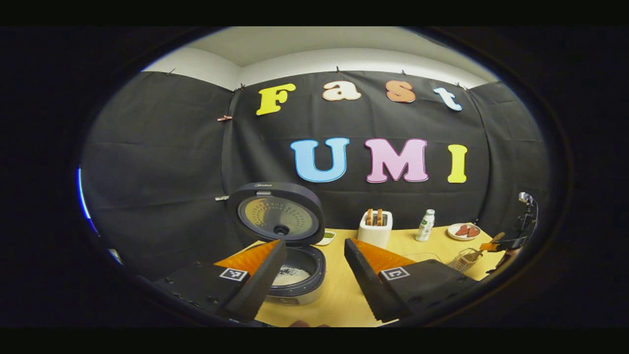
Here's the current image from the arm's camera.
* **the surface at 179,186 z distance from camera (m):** 0.70
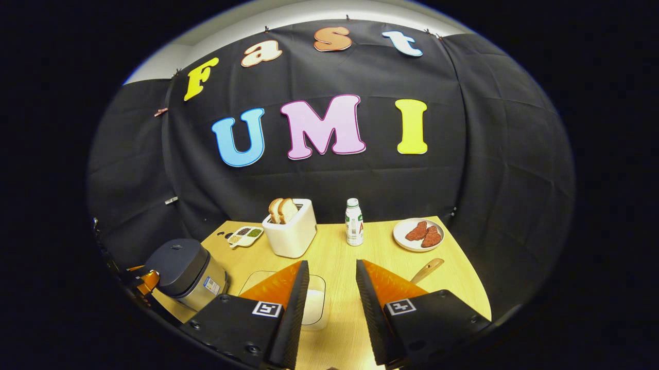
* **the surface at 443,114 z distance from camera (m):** 0.67
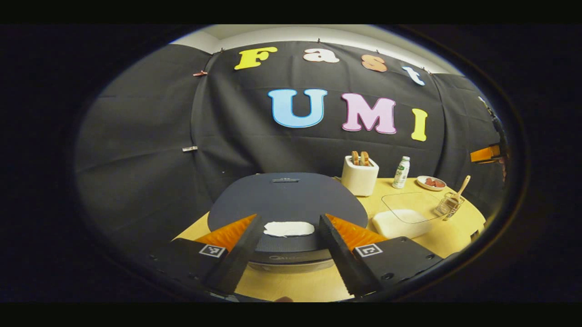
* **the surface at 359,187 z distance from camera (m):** 0.55
